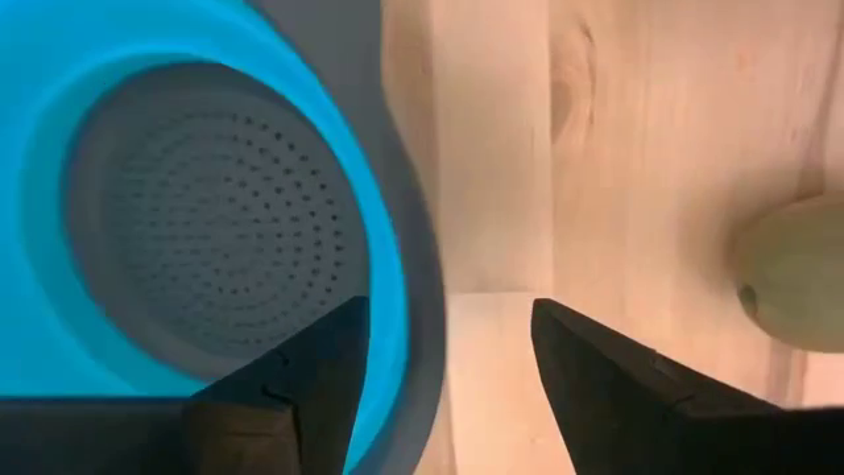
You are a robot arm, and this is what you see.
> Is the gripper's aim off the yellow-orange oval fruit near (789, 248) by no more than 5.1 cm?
Nope
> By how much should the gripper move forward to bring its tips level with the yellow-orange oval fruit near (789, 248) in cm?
3.2 cm
